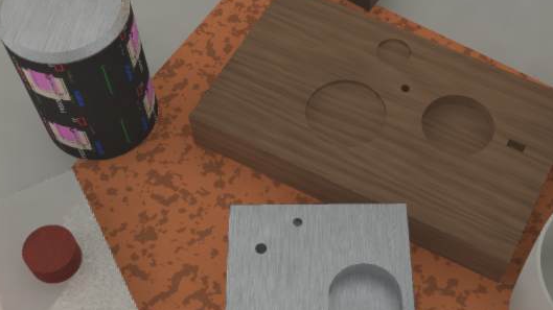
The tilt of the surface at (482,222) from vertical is 90 degrees.
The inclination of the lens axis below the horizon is 58 degrees.
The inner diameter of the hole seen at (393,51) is 0.02 m.
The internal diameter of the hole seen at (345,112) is 0.05 m.
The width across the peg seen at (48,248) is 0.03 m.
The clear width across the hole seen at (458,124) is 0.05 m.
